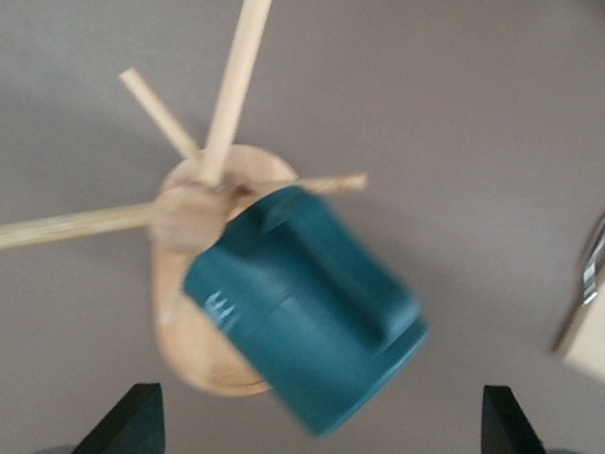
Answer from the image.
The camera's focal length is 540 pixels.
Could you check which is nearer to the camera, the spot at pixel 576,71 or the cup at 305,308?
the cup at 305,308
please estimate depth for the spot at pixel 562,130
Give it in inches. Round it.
19 in
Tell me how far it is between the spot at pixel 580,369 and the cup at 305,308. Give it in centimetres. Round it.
42 cm
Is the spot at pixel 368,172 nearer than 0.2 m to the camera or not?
no
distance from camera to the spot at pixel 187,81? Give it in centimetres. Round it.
46 cm
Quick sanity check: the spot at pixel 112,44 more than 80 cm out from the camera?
no
